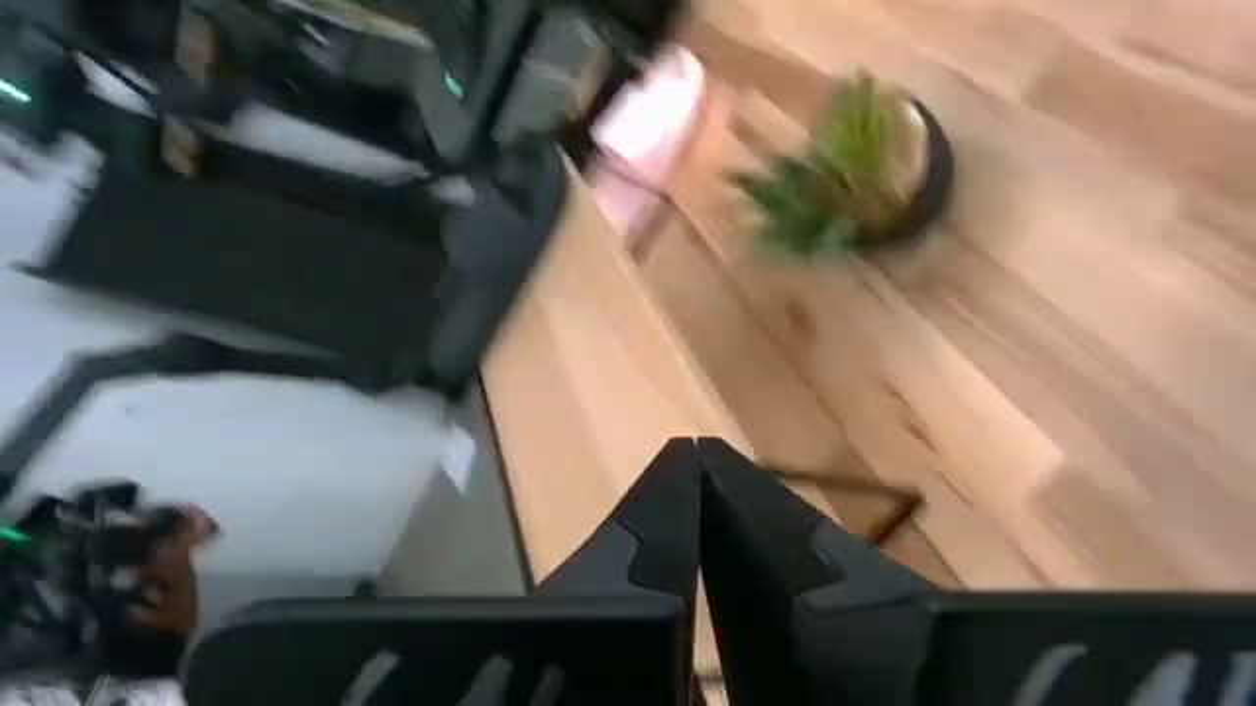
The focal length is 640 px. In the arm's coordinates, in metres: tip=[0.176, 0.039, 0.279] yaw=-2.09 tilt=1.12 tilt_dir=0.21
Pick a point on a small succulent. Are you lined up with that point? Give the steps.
Small succulent: at (821, 193)
Spot straight below the gripper: (1226, 549)
Gap right in the image: about -0.111 m
Gap up in the image: about 0.205 m
Image right, in the arm's axes = (cos(yaw), sin(yaw)) = (cos(-2.09), sin(-2.09)) = (-0.496, -0.868)
Image up, in the arm's axes = (-sin(yaw), cos(yaw)) = (0.868, -0.496)
Move = gap right * image right + gap up * image up = -0.111 * (-0.496, -0.868) + 0.205 * (0.868, -0.496) = (0.233, -0.005) m
Goal = tip + move = (0.176, 0.039) + (0.233, -0.005) = (0.409, 0.034) m
Length of the move = sqrt(0.233^2 + (-0.005)^2) = 0.233 m
Lined up (within 0.02 m)? 0.233 >= 0.02, so no
